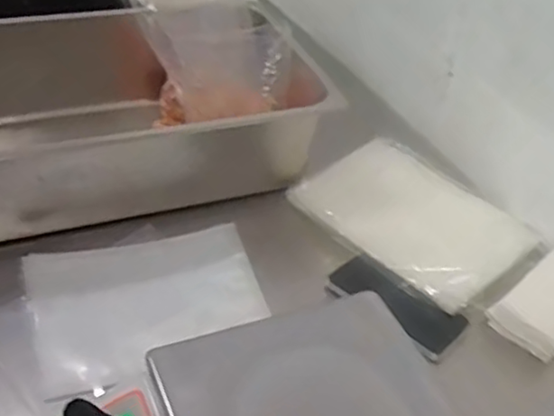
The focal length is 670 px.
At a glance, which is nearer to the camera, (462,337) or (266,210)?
(462,337)

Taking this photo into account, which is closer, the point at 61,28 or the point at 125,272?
the point at 125,272

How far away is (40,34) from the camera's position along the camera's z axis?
1041 millimetres

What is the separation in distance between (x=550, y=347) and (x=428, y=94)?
50.4 cm

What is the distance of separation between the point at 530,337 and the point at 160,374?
0.445 m

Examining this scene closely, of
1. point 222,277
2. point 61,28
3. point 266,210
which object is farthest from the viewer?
point 61,28

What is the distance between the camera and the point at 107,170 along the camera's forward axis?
80.9 centimetres

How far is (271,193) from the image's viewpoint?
3.089 feet

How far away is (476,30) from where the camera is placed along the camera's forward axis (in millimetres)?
982

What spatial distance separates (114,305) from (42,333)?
0.086 m

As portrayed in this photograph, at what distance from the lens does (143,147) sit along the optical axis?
31.62 inches

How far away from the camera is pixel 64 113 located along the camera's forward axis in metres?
1.110

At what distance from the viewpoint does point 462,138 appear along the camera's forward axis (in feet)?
3.529

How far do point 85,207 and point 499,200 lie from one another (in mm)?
604

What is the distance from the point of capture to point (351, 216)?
910 mm

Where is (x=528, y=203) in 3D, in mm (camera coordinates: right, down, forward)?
(349, -6, 936)

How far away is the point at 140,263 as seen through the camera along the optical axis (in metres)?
0.823

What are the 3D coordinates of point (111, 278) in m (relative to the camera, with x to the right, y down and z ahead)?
(-0.199, 0.085, 0.802)

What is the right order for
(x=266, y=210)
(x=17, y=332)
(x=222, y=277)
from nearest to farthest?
(x=17, y=332)
(x=222, y=277)
(x=266, y=210)

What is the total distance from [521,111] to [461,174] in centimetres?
19.5

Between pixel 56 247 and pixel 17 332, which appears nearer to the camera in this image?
pixel 17 332

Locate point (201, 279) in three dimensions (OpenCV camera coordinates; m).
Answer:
(-0.093, 0.088, 0.822)

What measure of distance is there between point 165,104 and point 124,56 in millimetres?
109
